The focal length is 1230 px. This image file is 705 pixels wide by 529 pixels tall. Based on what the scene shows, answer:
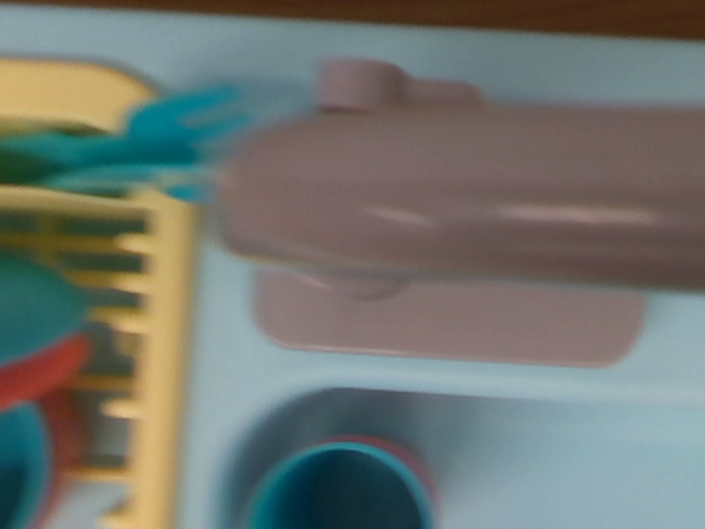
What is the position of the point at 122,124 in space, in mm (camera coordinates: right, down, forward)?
(-50, -31, 274)

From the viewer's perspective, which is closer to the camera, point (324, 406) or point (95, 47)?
point (95, 47)

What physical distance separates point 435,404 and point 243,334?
77 mm

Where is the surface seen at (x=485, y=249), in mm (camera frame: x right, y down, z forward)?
(12, -1, 111)

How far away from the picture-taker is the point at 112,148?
272 mm

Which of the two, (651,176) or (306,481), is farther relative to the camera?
(306,481)

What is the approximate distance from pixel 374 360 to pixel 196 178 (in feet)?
0.180

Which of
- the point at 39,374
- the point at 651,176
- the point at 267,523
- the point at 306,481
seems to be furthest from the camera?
the point at 306,481

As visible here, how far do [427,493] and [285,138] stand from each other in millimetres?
162

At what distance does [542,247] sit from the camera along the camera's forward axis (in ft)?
0.354

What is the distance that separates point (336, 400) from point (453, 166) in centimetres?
22.5

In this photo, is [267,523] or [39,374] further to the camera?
[267,523]

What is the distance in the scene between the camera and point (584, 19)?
371mm

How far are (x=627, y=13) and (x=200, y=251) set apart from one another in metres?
0.165

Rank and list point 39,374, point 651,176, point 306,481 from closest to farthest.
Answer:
point 651,176, point 39,374, point 306,481

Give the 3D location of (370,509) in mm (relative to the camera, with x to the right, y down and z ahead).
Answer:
(5, 66, 328)

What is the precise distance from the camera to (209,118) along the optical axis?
256 mm

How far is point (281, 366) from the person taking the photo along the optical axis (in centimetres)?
27.6

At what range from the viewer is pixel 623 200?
0.337 ft

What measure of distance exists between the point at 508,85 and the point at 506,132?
0.163 metres

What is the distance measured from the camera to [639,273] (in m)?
0.106

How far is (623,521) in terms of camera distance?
1.081 feet

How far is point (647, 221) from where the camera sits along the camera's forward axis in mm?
102
